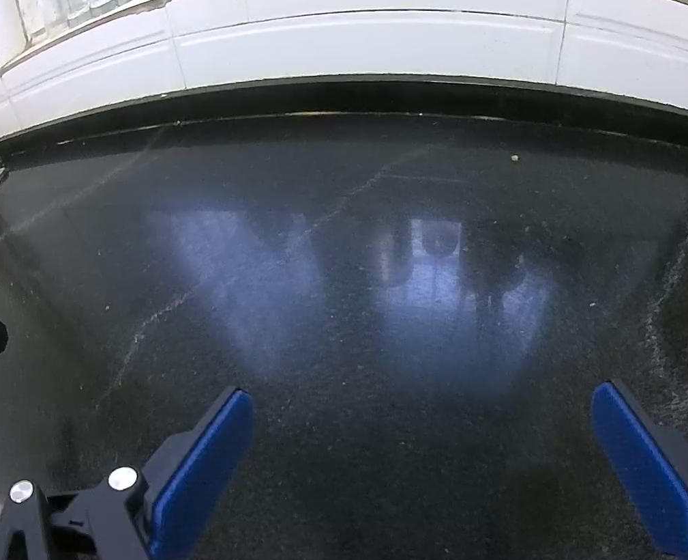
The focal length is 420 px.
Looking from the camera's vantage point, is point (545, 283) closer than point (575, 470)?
No

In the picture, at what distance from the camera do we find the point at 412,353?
0.778 feet

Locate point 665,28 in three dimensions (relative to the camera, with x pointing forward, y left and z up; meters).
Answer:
(0.265, -0.301, 0.253)

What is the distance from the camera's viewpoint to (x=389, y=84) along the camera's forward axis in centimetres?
39.8

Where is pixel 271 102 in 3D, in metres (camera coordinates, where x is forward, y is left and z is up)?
(0.445, 0.089, 0.199)

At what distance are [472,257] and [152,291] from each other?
240 mm

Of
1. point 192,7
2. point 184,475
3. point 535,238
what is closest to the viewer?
point 184,475

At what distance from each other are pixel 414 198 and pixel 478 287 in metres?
0.100

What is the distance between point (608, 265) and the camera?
0.253 m

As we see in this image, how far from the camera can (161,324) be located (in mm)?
280

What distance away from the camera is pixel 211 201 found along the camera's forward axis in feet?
1.187

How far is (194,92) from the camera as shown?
1.511 feet

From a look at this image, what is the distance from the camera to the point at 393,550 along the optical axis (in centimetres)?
16.9

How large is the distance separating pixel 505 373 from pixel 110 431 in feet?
0.817

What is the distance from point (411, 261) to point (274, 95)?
281 mm

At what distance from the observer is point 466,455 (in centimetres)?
19.3

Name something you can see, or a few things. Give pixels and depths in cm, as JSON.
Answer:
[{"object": "dark polished stone countertop", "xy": [423, 268], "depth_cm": 27.7}]

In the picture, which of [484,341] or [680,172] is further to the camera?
[680,172]
